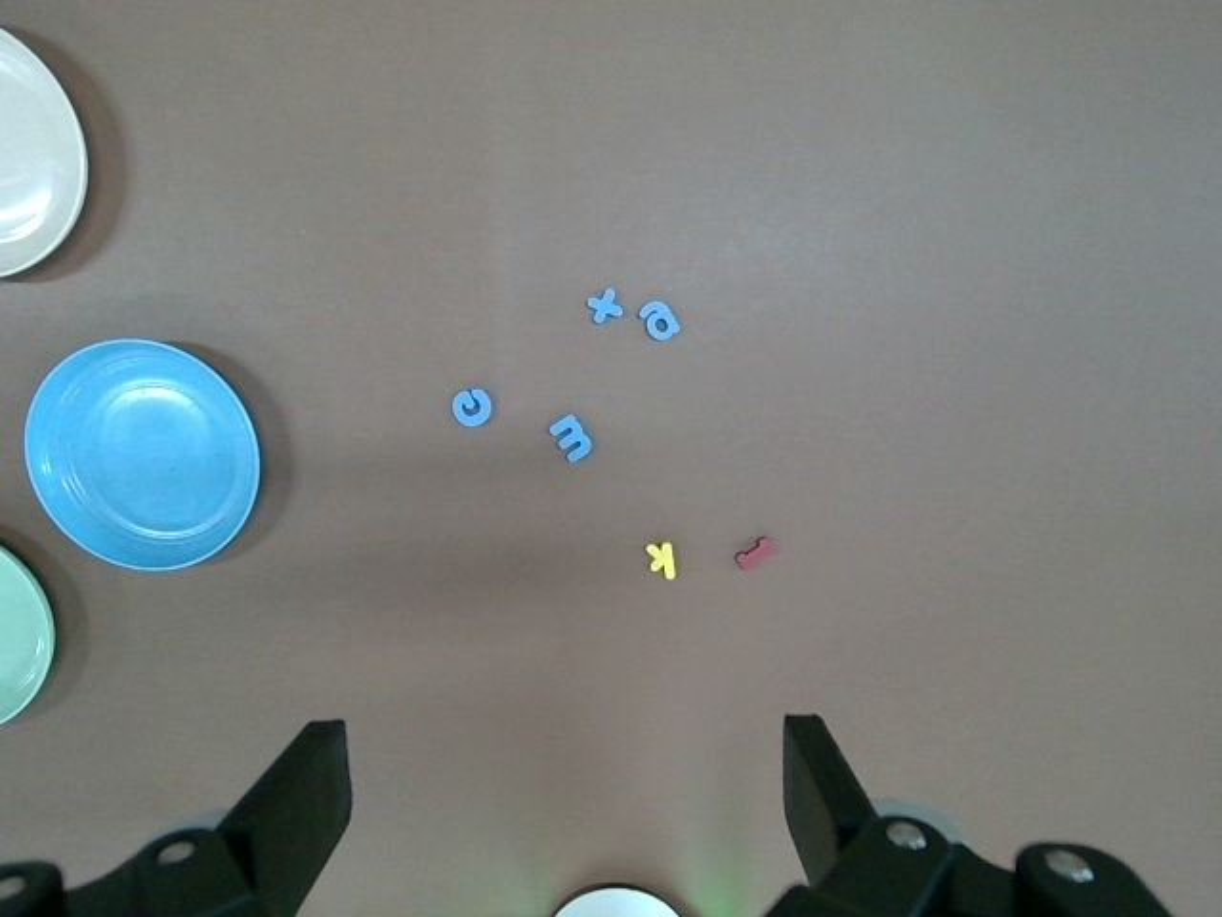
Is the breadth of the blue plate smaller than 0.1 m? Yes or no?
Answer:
No
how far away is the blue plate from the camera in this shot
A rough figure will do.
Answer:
Roughly 0.63 m.
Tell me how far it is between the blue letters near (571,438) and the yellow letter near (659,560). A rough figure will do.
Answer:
Roughly 0.13 m.
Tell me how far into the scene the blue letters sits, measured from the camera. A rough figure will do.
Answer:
0.63 m from the camera.
